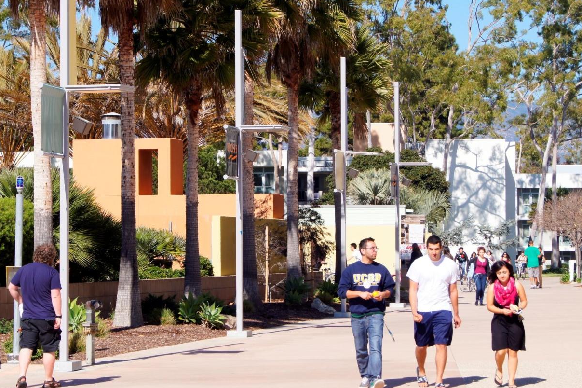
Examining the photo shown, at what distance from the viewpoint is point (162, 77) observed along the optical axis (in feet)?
70.5

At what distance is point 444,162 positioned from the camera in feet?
200

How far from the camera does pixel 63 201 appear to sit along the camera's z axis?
1405 cm

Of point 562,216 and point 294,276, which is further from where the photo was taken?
point 562,216

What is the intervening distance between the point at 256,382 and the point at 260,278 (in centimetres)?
1842

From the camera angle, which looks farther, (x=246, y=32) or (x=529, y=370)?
(x=246, y=32)

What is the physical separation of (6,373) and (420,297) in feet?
19.4

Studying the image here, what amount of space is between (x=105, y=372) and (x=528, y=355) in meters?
6.26

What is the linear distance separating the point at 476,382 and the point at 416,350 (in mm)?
1017

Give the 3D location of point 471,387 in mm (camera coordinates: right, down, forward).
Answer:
(2098, 2242, 11491)

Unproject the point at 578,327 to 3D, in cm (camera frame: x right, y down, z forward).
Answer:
(579, 269, 1998)

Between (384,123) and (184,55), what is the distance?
47.6 meters

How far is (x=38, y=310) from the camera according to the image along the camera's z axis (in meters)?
11.4

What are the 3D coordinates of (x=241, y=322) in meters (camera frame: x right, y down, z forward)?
(-0.95, 2.48, 18.94)

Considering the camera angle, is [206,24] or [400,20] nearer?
[206,24]

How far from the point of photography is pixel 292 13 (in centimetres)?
2446

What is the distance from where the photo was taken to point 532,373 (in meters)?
12.6

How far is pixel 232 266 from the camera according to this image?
29709 mm

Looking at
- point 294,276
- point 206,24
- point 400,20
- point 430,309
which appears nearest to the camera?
point 430,309

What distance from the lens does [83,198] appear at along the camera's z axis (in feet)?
64.7

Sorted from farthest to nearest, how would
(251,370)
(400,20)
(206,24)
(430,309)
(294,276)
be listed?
(400,20) > (294,276) > (206,24) > (251,370) > (430,309)

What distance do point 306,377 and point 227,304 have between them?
42.2ft

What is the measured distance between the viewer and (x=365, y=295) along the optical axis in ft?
36.3
